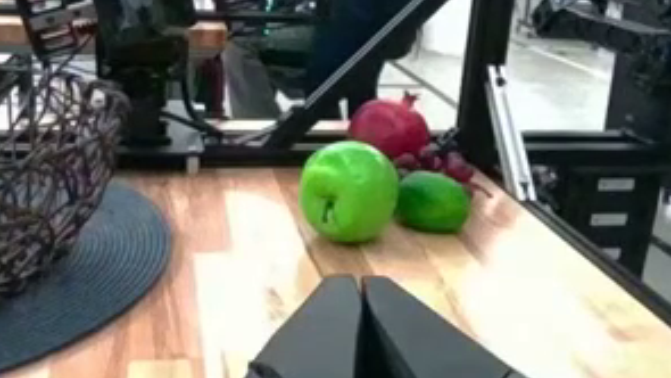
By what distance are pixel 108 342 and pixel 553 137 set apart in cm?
59.3

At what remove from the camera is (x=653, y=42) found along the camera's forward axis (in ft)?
2.722

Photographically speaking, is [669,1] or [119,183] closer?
[119,183]

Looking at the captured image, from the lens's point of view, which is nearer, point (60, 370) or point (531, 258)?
point (60, 370)

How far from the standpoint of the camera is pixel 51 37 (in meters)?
0.682

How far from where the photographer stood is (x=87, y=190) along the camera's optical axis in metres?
0.471

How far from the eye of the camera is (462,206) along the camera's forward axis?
2.054ft

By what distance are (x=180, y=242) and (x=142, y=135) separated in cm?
19.0

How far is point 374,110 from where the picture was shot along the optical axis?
71.9 centimetres

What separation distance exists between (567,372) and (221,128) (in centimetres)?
47.2

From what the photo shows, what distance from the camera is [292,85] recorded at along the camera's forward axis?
2.439 m

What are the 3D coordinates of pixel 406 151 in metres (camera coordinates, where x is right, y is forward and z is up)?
(0.066, 0.708, 0.036)

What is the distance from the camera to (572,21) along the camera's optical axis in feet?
3.146

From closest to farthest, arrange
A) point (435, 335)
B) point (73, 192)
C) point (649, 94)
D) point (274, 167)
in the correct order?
point (435, 335), point (73, 192), point (274, 167), point (649, 94)

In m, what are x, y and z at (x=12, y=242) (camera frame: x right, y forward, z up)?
(-0.194, 0.433, -0.032)

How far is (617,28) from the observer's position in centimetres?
88.4

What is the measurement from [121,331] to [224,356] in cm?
6.9

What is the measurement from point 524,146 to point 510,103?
0.049 meters

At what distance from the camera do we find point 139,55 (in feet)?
2.302

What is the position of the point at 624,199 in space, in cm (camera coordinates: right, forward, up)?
(32.7, 85.0, -1.1)

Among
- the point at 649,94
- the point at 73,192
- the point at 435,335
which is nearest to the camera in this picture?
the point at 435,335

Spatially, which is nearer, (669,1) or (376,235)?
(376,235)

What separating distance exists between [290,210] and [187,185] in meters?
0.110
